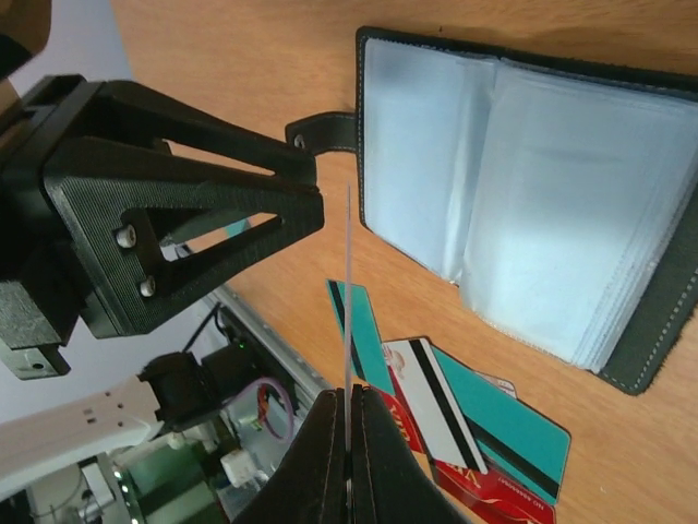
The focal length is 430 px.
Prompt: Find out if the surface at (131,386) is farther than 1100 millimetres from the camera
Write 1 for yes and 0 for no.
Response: 0

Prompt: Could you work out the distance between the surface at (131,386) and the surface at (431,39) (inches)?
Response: It comes to 17.7 inches.

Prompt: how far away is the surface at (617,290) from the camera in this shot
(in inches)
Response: That's 5.3 inches.

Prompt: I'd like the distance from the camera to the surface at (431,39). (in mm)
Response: I'd say 164 millimetres.

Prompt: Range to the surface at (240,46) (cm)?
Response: It's 29.6 centimetres away.

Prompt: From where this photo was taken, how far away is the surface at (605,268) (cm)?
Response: The depth is 13.3 centimetres.

